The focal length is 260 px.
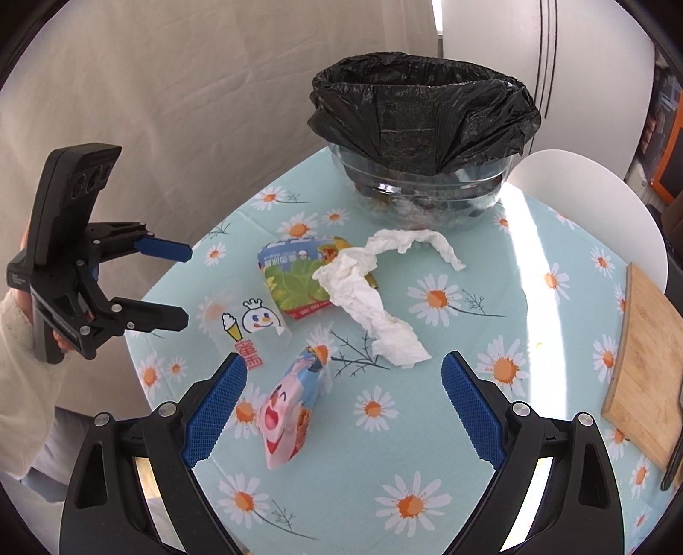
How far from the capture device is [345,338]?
0.26m

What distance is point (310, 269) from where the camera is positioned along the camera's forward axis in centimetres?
26.4

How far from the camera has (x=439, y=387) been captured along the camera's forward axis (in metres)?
0.22

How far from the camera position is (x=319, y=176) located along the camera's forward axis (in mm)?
417

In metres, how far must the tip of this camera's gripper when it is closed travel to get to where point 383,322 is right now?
0.09

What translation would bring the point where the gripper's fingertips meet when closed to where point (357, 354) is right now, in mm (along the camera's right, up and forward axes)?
(15, -32, 118)

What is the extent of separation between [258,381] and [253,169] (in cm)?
55.0

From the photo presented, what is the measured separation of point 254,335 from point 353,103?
251mm

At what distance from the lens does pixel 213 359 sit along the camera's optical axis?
0.27 metres

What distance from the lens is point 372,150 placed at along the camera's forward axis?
0.21 metres

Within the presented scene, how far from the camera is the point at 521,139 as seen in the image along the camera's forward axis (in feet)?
0.54

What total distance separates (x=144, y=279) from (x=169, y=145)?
31.8cm

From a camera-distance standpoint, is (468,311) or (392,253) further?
(392,253)

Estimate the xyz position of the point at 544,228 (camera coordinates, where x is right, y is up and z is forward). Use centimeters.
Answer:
(29.1, 7.9, 28.7)

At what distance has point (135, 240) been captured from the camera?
18.3 centimetres

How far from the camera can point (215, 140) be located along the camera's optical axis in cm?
48.1

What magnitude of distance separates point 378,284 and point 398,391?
0.12m

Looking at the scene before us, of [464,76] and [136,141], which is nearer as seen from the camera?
[464,76]

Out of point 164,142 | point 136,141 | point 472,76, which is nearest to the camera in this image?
point 472,76

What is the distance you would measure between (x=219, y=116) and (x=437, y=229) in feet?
1.69

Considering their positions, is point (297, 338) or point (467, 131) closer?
point (467, 131)

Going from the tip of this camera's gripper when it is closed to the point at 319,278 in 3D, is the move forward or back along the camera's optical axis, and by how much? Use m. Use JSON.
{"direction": "forward", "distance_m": 0.096}

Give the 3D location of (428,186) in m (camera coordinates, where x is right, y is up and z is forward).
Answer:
(0.084, 0.092, 0.228)

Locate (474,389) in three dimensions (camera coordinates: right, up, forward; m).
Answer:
(0.049, -0.039, 0.082)

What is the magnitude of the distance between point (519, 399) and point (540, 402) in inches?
1.04

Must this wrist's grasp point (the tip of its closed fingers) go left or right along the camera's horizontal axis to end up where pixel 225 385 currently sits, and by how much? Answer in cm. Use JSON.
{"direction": "left", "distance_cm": 4.6}

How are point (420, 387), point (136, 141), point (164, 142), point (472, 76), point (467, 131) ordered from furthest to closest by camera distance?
point (164, 142), point (136, 141), point (472, 76), point (420, 387), point (467, 131)
